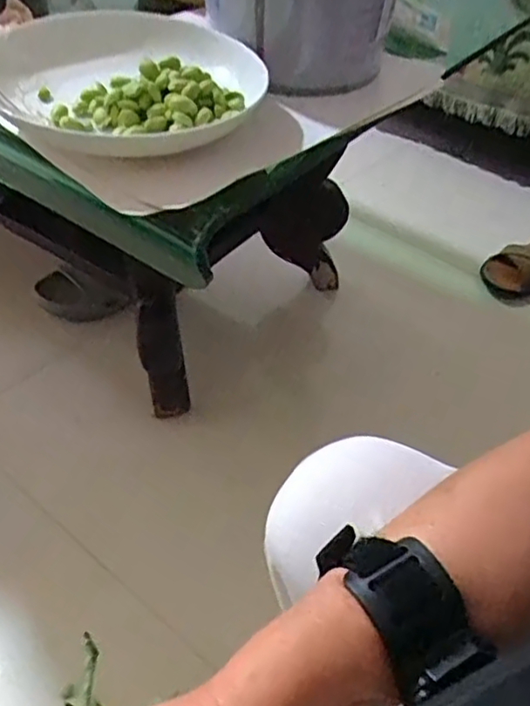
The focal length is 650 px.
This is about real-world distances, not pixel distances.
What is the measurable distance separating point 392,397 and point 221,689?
3.399 ft

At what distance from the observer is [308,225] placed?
1037 mm

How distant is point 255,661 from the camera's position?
8.95 inches

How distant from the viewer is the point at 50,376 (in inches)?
36.99

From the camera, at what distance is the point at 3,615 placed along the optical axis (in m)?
0.682

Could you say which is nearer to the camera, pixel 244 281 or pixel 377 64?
pixel 377 64

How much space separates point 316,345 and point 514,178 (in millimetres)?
690

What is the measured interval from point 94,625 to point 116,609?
2.7 centimetres

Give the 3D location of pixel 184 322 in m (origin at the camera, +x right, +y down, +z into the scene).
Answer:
(-0.146, -0.054, 1.199)

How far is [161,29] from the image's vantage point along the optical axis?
46.9 centimetres

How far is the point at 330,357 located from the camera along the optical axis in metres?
1.217

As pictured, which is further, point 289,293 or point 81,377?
point 289,293

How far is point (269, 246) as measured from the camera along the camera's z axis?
1.059 m

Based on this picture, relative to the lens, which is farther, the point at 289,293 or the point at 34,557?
the point at 289,293

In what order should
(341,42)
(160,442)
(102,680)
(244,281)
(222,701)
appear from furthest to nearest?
(244,281)
(160,442)
(102,680)
(341,42)
(222,701)

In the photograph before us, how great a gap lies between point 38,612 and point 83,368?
1.163 ft

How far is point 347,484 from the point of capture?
33.6cm

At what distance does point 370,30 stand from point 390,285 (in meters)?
0.700

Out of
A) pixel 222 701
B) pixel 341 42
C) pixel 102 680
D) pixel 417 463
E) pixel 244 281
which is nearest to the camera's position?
pixel 222 701

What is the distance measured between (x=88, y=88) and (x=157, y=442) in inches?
21.97

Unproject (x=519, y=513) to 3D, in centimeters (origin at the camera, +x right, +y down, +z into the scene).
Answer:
(10.7, 6.7, 26.8)

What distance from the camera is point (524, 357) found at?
1.097 m

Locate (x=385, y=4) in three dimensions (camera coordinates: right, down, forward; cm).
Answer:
(8.2, -23.6, 45.7)
